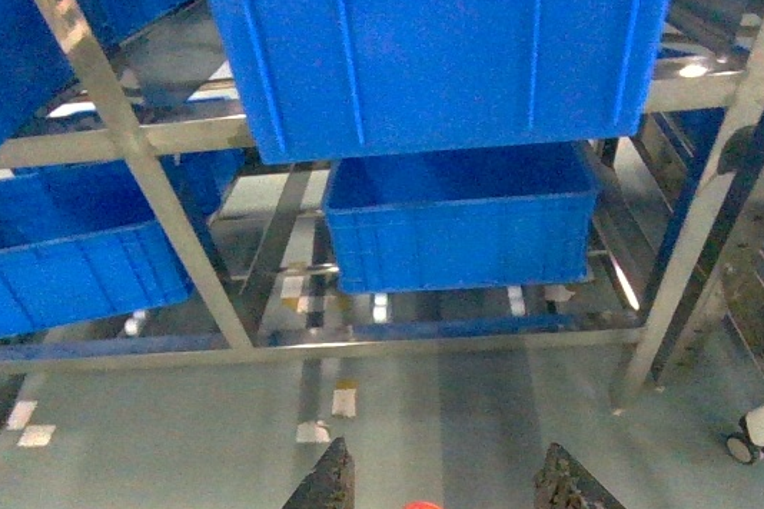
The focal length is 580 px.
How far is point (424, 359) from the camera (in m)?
1.24
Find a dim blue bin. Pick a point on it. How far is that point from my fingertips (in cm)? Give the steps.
Where the fingertips would meet: at (445, 462), depth ≈ 10.1 cm
Dim blue bin: at (482, 216), depth ≈ 88.9 cm
Forward = object depth - fingertip depth = 88.9 - 10.1 = 78.8 cm
Right of the fingertips ≈ 12.8 cm
Down from the fingertips ≈ -20.3 cm
Straight-line distance = √(forward² + right² + down²) = √(78.8² + 12.8² + (-20.3)²) = 82.4 cm
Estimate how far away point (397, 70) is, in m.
0.42
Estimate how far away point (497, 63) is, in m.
0.42
